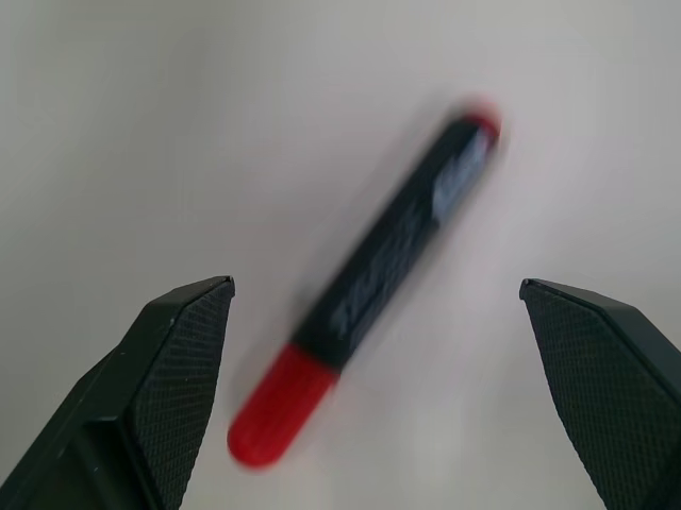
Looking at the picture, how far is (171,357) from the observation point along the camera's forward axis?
0.067 metres

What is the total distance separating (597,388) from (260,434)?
8.5 cm

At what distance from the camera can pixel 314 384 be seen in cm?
12.1

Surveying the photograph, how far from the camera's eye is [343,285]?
0.412ft

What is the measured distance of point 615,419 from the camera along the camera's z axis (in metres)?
0.067

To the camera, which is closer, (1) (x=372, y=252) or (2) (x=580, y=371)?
(2) (x=580, y=371)

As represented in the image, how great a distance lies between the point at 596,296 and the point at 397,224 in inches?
2.33

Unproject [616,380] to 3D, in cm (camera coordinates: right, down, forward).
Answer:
(4.6, 2.1, 6.7)

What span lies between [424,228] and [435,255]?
1.1 cm

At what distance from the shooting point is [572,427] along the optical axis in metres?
0.079

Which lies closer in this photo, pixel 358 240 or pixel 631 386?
pixel 631 386

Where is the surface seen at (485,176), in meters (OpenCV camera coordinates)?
(0.049, -0.025, 0.137)

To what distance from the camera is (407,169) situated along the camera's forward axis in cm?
13.9

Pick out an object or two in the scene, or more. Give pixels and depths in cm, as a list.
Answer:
- marker [368, 283]: 12.4 cm

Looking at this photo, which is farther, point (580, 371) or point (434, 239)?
point (434, 239)

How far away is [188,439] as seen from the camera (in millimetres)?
74

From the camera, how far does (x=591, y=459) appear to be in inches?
2.91

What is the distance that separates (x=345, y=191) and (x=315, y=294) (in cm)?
3.6
